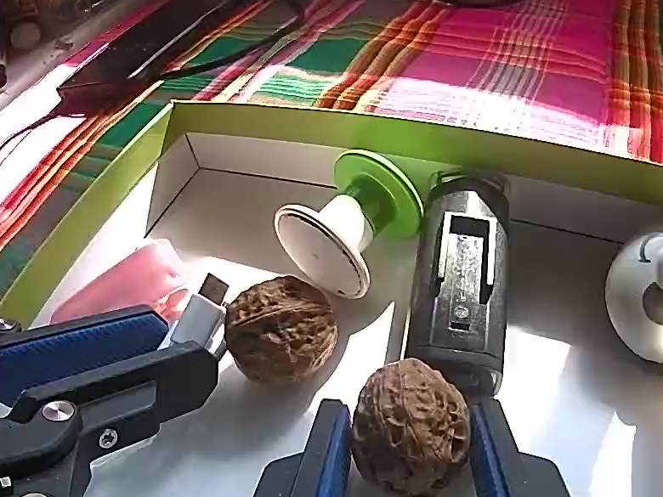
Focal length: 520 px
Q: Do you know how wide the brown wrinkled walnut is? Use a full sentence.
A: Width-wise, the brown wrinkled walnut comes in at 0.026 m.
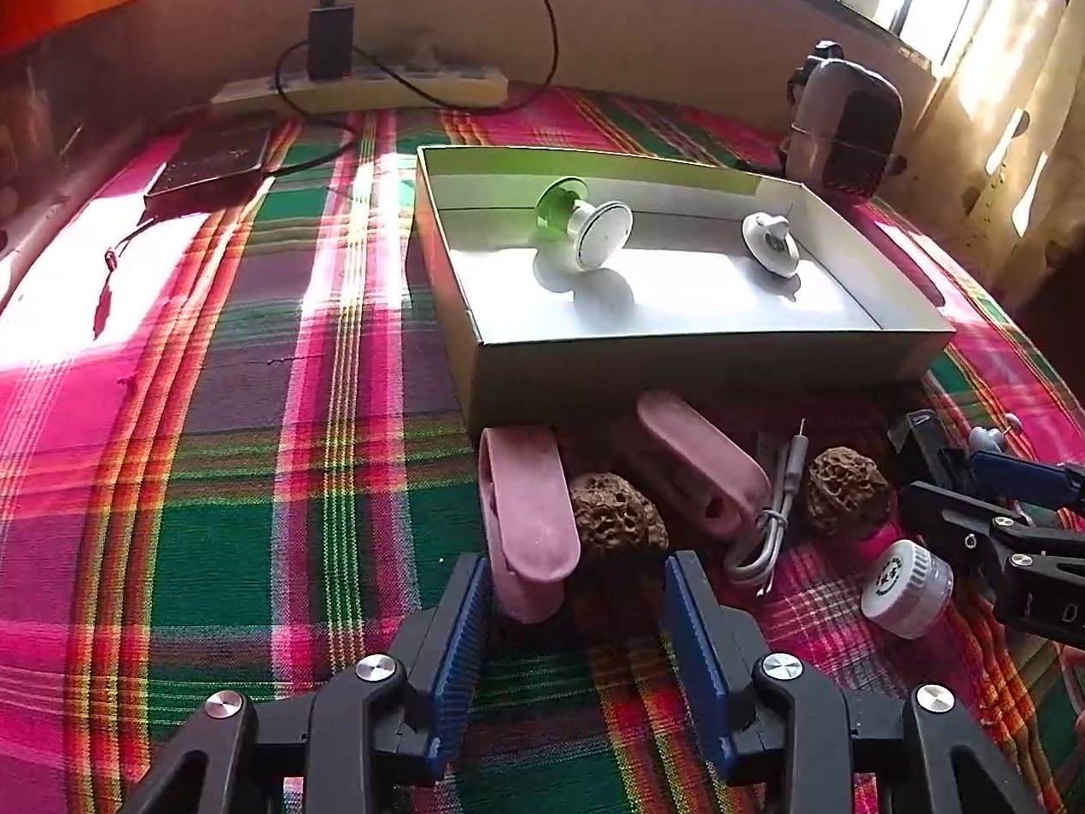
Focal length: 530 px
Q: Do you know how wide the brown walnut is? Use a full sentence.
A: Width-wise, the brown walnut comes in at 0.021 m.
